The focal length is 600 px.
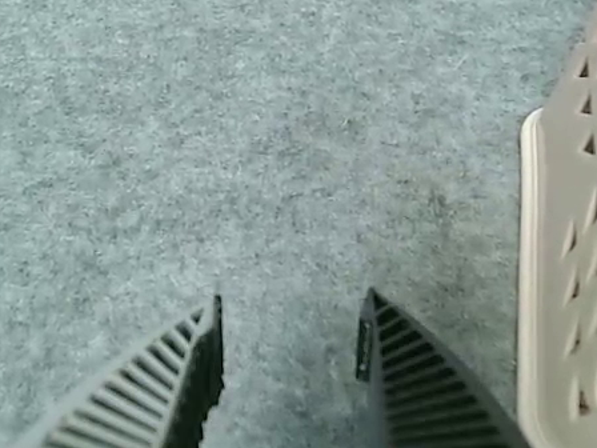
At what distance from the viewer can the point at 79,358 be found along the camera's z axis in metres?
0.173

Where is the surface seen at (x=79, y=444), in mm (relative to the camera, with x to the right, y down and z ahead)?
(-31, 31, 86)

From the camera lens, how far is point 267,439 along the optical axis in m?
0.170

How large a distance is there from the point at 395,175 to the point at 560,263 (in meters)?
0.061

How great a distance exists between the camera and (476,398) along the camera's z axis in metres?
0.097

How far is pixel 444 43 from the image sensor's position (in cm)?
23.7

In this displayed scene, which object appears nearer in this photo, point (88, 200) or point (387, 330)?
point (387, 330)

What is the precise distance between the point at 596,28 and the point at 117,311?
15.6 centimetres

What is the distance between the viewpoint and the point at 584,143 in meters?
0.164

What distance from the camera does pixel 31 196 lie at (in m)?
0.192

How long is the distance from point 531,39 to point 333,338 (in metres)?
0.145

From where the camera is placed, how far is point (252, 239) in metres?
0.194

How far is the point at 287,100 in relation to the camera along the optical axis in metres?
0.218

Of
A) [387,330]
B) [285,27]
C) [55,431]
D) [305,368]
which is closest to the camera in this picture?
[55,431]

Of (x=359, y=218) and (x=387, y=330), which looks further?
(x=359, y=218)

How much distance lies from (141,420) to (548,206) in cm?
14.9

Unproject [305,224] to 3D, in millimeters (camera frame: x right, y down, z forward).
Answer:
(2, 0, 198)

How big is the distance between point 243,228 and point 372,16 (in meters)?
0.106

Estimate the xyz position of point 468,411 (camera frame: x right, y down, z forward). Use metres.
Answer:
(0.025, 0.028, 0.093)

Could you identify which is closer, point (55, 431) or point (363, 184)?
point (55, 431)

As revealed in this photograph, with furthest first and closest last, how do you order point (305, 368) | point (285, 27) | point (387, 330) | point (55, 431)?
point (285, 27)
point (305, 368)
point (387, 330)
point (55, 431)

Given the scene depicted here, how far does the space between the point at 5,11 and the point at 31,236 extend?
98 mm

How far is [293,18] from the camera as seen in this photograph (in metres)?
0.236
